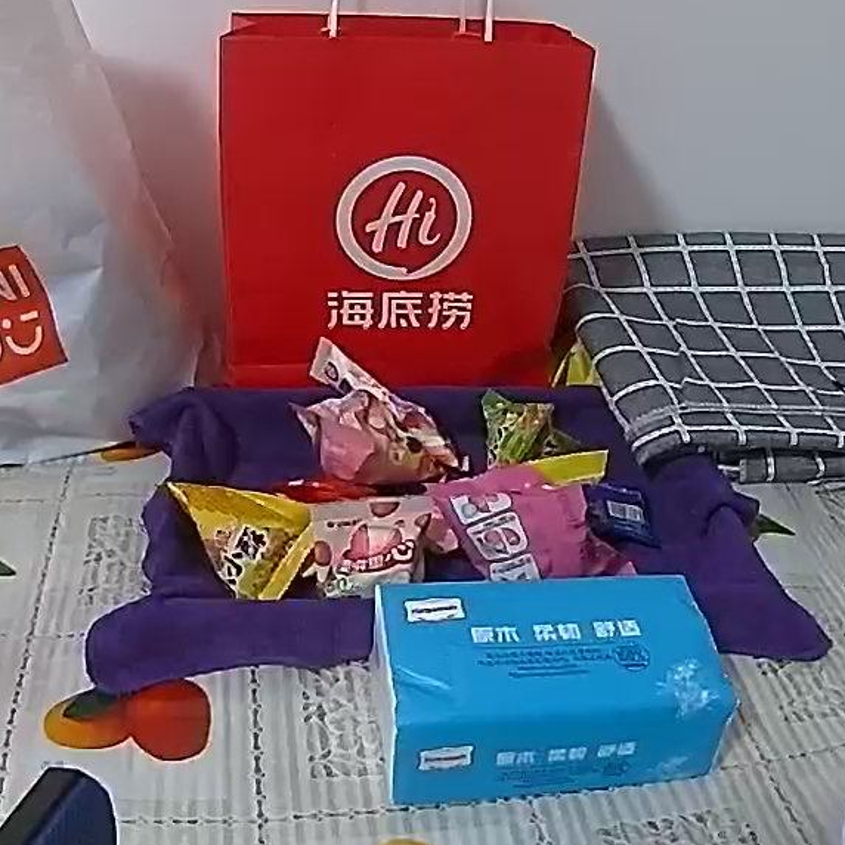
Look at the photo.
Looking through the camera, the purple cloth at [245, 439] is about 58.9 cm away.
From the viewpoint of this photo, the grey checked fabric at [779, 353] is 67.4 cm away.
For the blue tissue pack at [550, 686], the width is 10.0 cm.
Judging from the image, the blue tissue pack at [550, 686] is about 15.3 cm long.
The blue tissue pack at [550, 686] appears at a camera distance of 38.5 cm.
